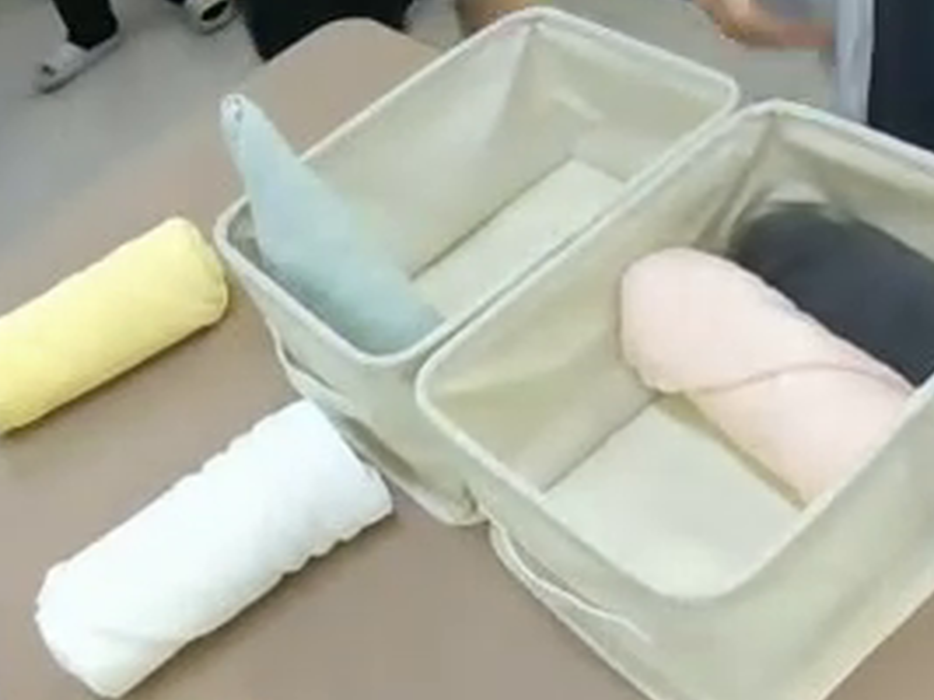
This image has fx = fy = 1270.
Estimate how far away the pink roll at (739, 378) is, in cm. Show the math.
Actual size ≈ 7.5 cm
Edge pixels: (709, 419), (793, 307)
Size in the image = sqrt((793 - 709)^2 + (419 - 307)^2) = 140 px
Distance from the camera = focal length * actual size / size in the image = 1270 * 7.5 / 140 = 68.0 cm
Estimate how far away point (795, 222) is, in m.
0.716
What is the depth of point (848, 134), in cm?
67.6
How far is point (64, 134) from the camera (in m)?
3.004
